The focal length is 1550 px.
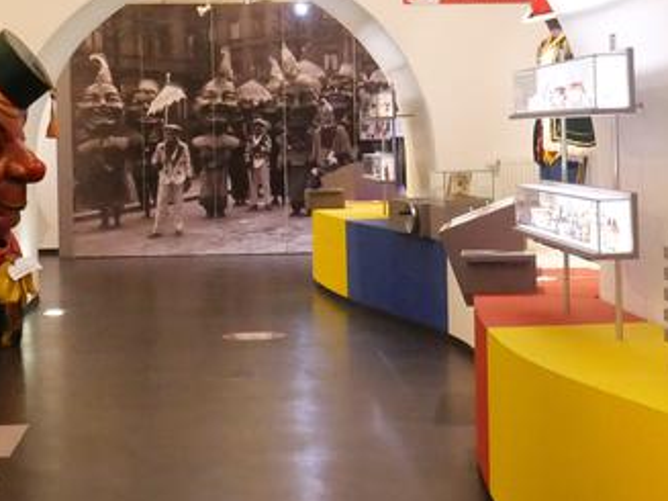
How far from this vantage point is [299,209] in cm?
1855

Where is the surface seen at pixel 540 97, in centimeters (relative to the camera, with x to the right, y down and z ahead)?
(76, -57, 572)

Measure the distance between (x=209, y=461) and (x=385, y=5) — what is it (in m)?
7.58

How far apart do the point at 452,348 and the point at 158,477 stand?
12.3 feet

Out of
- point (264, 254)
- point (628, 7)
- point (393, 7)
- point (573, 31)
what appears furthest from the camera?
point (264, 254)

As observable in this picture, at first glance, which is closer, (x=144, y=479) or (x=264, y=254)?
(x=144, y=479)

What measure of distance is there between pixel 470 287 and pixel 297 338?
2.99 meters

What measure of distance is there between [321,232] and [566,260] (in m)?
7.76

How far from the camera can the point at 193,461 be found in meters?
6.28

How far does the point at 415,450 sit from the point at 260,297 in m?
6.44

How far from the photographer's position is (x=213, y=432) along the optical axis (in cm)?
687

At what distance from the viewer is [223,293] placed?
515 inches

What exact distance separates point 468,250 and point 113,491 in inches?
87.8

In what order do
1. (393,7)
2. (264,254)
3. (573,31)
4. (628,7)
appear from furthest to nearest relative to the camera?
(264,254), (393,7), (573,31), (628,7)

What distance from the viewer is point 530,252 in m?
7.26

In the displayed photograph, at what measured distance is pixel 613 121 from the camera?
6003mm

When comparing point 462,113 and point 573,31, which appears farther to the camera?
point 462,113

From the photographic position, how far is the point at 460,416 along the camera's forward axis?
7158 mm

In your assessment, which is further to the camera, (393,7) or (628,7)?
(393,7)

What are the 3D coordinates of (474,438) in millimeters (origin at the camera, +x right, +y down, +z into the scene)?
(593, 790, 6517)

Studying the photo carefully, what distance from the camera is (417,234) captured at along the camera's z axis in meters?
10.4

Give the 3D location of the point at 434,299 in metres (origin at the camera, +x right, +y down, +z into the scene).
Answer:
(0.66, 0.32, 10.18)

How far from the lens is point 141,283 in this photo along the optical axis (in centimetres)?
1440
